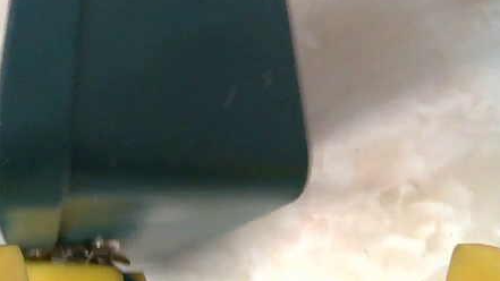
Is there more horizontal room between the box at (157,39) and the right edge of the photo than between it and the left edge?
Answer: Yes
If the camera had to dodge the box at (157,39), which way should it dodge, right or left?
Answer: Right
